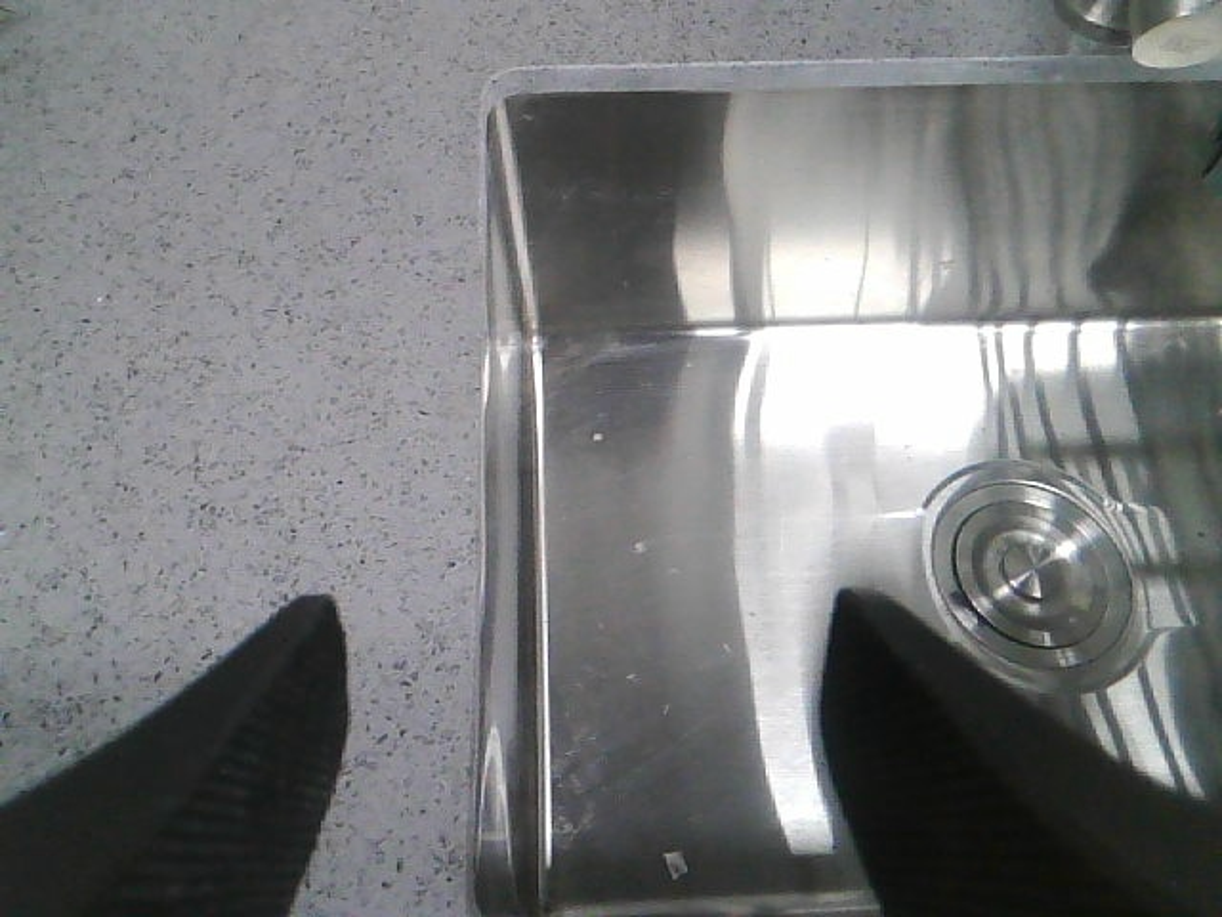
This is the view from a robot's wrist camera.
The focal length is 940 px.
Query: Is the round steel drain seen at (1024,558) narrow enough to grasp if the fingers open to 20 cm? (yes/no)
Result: yes
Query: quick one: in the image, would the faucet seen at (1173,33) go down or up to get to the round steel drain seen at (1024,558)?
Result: down
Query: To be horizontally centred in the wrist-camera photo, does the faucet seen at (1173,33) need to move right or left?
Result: left
